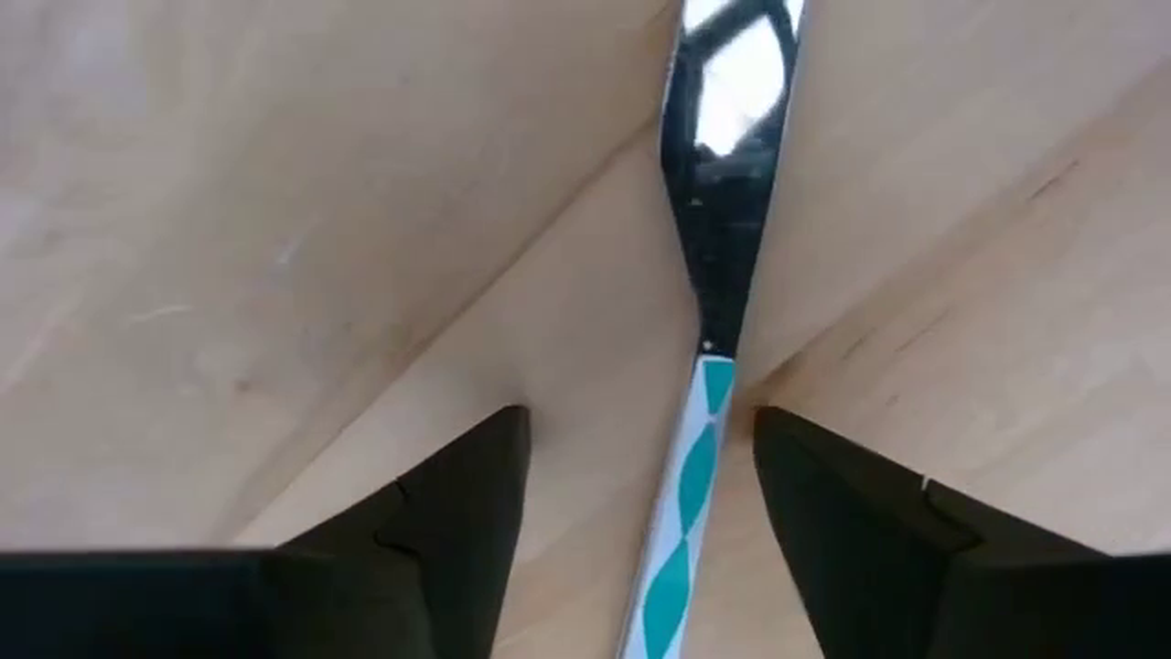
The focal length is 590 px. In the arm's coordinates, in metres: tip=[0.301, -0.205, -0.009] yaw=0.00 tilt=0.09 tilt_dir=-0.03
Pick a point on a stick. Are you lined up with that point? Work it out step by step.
Stick: pixel (687, 495)
Going straight down, the gripper lands at: (644, 437)
Error right in the picture ≈ 0.007 m
Error up in the picture ≈ -0.009 m
Picture right, in the arm's axes = (cos(yaw), sin(yaw)) = (cos(0.00), sin(0.00)) = (1.000, 0.000)
Picture up, in the arm's axes = (-sin(yaw), cos(yaw)) = (0.000, 1.000)
Move = error right × picture right + error up × picture up = 0.007 × (1.000, 0.000) + (-0.009) × (0.000, 1.000) = (0.007, -0.009) m
New position = tip + move = (0.301, -0.205) + (0.007, -0.009) = (0.308, -0.214) m
Length of the move = √(0.007² + (-0.009)²) = 0.011 m
Lined up (within 0.02 m)? 0.011 < 0.02, so yes
